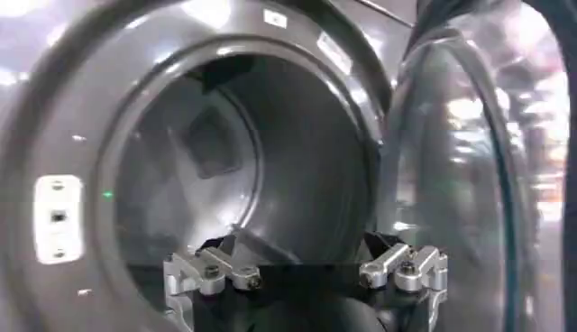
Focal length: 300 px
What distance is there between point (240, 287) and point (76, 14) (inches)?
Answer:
roughly 10.9 in
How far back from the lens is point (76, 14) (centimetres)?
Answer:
roughly 25.4 cm
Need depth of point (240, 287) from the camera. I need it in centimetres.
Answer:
roughly 12.8 cm
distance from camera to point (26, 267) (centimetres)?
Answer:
roughly 24.0 cm
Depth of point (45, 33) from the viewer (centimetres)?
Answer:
roughly 24.9 cm
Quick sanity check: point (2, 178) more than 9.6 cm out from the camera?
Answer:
yep
